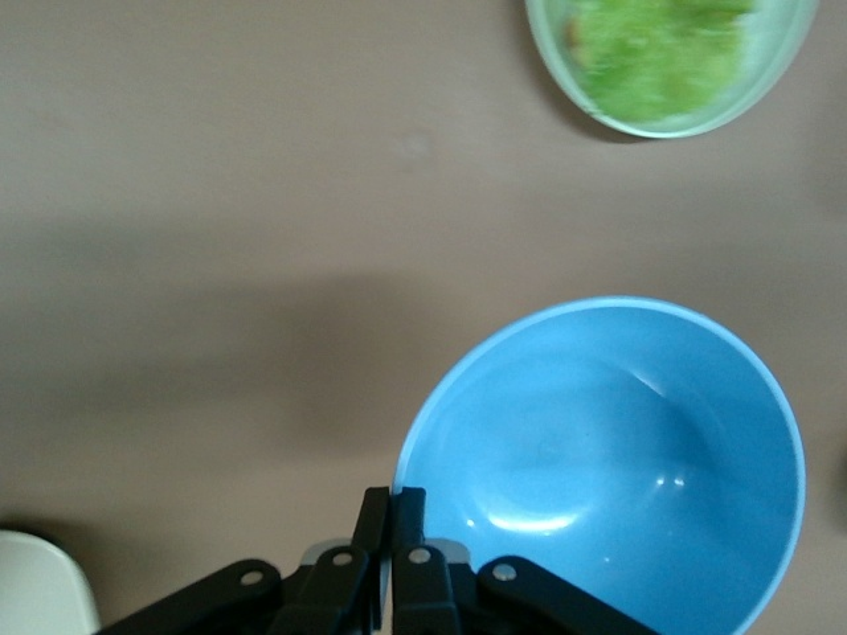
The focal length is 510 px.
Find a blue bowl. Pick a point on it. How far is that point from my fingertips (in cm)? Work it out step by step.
Where the fingertips would meet: pixel (395, 517), depth ~ 16.4 cm
Blue bowl: pixel (613, 443), depth ~ 19.0 cm
Ahead = object depth - fingertip depth = 19.0 - 16.4 = 2.6 cm
Right of the fingertips ~ 8.0 cm
Down from the fingertips ~ -1.7 cm
Distance = sqrt(ahead**2 + right**2 + down**2) = sqrt(2.6**2 + 8.0**2 + (-1.7)**2) = 8.6 cm
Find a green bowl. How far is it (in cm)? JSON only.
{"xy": [777, 25], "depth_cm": 35.5}
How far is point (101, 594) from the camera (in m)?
0.406
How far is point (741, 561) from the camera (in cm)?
16.3
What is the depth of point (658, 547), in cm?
18.2
